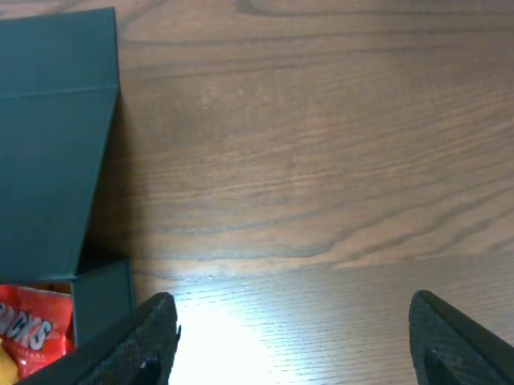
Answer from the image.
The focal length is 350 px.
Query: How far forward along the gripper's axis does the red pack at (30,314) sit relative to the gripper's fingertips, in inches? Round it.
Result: 5 inches
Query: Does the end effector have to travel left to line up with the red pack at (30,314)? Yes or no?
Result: yes
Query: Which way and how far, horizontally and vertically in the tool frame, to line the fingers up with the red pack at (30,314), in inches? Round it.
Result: left 8 inches and down 5 inches
